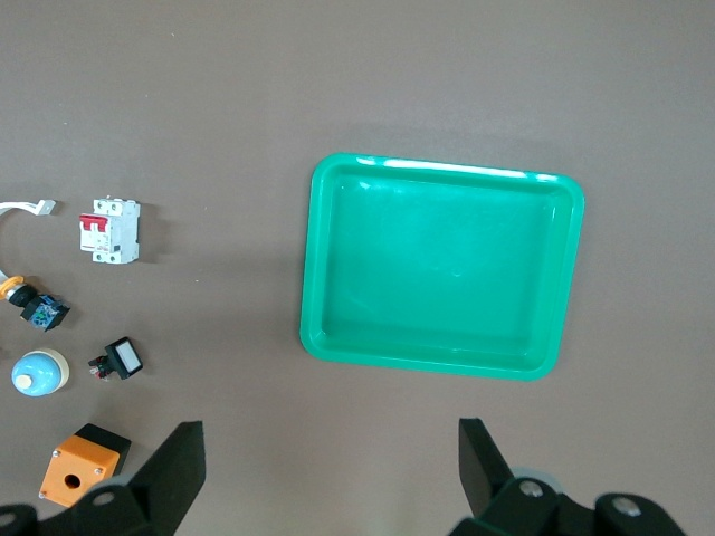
Is the left half of the image free of the white breaker at column 110, row 229?
no

Suppose the white breaker at column 110, row 229 and the green tray at column 440, row 262 traded containers that were each made to measure. Which would end up not fitting, the green tray at column 440, row 262 or the white breaker at column 110, row 229?
the green tray

